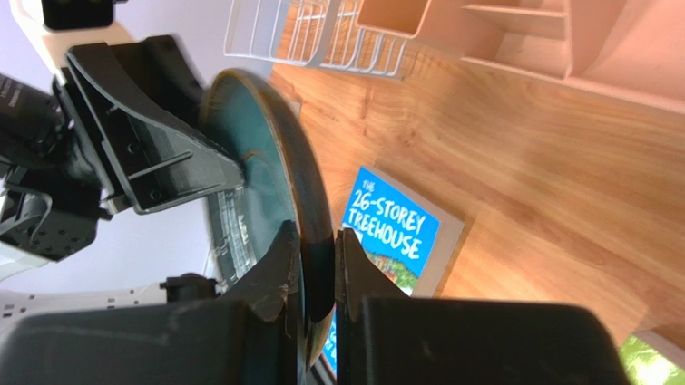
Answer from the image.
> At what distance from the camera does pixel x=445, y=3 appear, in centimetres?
25.2
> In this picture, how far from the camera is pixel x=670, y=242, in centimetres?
20.9
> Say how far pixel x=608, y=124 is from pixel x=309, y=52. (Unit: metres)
0.430
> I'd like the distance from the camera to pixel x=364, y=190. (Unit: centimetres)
39.2
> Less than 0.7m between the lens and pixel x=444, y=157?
Yep.
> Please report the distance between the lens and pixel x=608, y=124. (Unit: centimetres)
23.8
